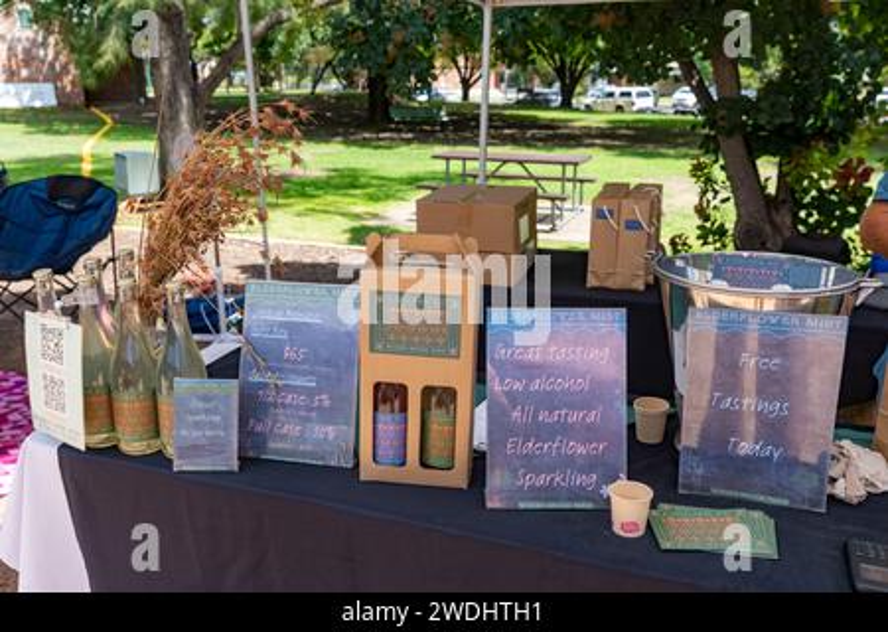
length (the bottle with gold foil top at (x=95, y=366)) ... 0.30 meters
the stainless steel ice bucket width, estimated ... 0.38 meters
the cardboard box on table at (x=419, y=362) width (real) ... 0.18 meters
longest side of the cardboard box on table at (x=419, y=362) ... 0.39 meters
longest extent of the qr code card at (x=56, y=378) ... 0.22 meters
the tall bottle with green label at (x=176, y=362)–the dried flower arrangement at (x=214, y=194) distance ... 0.33 meters
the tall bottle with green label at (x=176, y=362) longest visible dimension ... 0.29 meters
